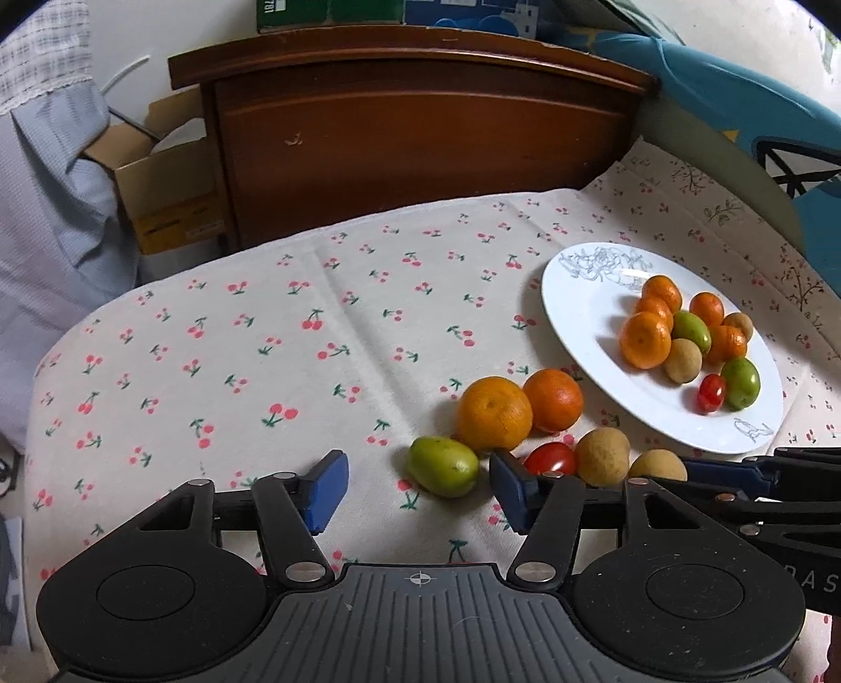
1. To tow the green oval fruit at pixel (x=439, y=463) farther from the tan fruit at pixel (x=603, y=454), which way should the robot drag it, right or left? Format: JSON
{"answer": "left"}
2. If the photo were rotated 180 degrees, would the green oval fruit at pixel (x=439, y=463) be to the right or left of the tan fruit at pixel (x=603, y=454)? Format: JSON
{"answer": "right"}
